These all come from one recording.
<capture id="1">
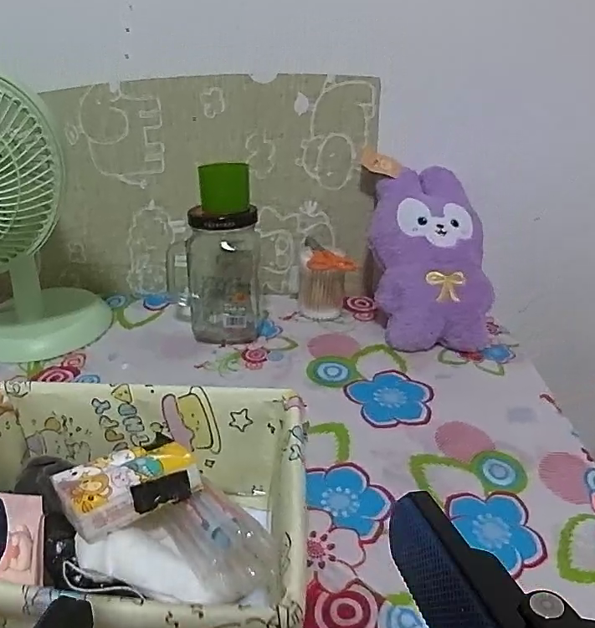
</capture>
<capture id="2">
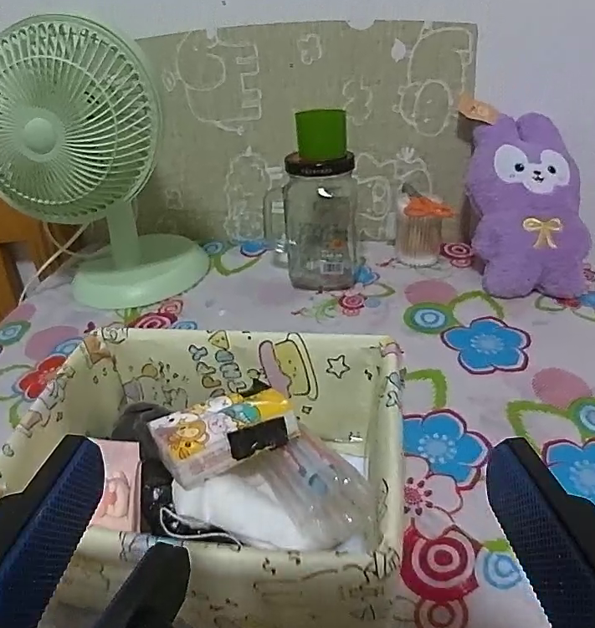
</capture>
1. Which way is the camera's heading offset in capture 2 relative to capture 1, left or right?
left
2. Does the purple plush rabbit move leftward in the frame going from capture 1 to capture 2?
no
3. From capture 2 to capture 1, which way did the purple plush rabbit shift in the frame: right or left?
left
